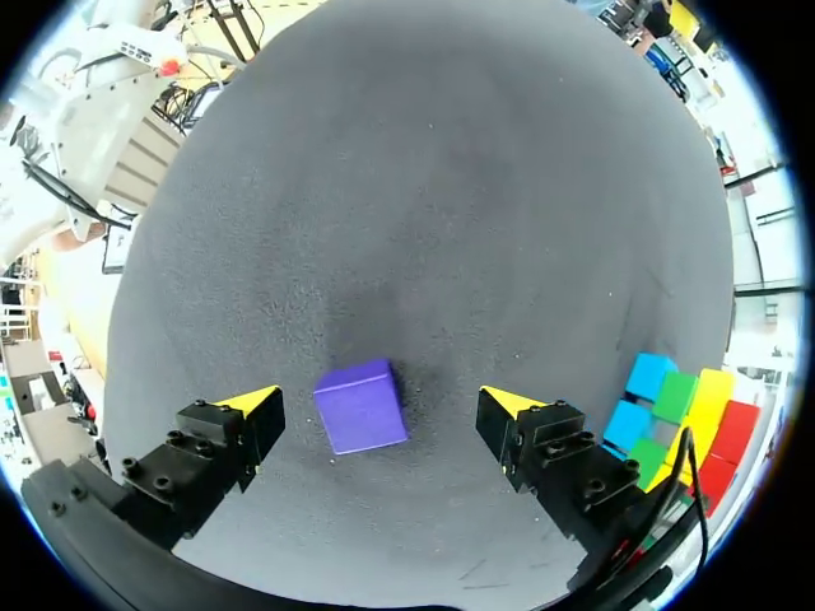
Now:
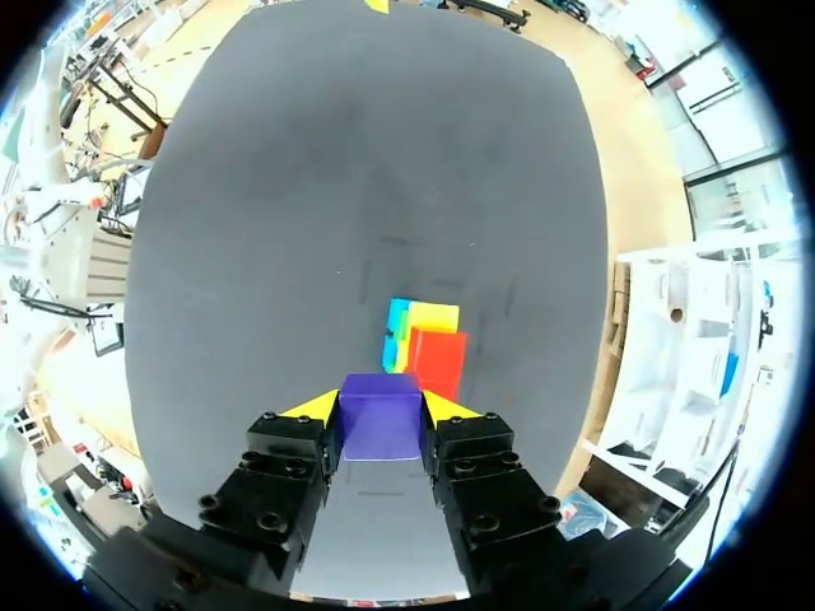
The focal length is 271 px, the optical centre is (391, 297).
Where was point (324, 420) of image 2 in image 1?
on the gripper
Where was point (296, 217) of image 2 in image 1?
[571, 172]
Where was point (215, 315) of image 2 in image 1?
[362, 277]
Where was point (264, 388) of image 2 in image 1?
[421, 461]
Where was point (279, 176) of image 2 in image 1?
[542, 103]
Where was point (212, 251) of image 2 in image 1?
[396, 145]
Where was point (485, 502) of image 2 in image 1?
on the gripper
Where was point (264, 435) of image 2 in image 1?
on the gripper
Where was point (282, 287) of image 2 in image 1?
[539, 275]
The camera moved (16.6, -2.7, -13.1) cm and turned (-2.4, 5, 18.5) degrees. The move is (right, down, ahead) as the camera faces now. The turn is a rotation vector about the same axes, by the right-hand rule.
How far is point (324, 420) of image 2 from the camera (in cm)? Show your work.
In image 1: it moves with the camera, so can't triangulate
Estimated depth ~ 8.4 cm
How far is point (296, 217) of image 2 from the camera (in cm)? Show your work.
In image 1: (571, 172)
Lens distortion: too large to triangulate
Estimated depth ~ 25.8 cm
